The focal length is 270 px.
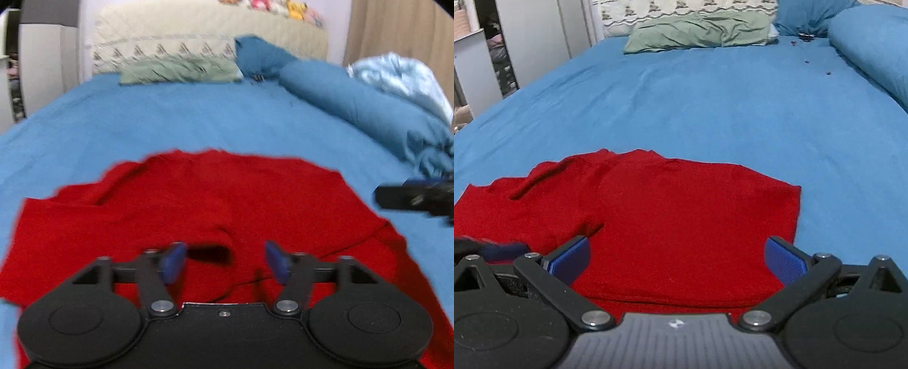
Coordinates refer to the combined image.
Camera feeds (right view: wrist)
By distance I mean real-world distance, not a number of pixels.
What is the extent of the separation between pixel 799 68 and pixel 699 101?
0.355m

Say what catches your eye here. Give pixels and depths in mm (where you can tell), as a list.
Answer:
- green pillow [698,33]: 971 mm
- blue bolster [907,72]

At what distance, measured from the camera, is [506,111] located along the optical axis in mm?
677

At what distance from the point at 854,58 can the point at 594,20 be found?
1.571 meters

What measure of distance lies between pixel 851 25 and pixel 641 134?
78.9 centimetres

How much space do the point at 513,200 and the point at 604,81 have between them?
529 mm

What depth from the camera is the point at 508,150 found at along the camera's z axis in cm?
46.7

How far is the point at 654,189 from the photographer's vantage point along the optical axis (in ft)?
1.021

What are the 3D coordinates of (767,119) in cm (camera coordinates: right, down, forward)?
(14.2, -10.6, 42.7)

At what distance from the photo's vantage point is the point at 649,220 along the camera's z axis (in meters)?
0.274

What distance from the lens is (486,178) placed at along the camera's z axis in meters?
0.391

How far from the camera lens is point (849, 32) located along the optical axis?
0.655m

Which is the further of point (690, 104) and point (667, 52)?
point (667, 52)

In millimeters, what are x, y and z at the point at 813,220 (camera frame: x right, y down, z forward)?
(130, 35, 246)

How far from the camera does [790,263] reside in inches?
4.01

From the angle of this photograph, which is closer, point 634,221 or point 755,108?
point 634,221

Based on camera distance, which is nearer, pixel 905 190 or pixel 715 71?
pixel 905 190

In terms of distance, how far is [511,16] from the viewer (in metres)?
0.939
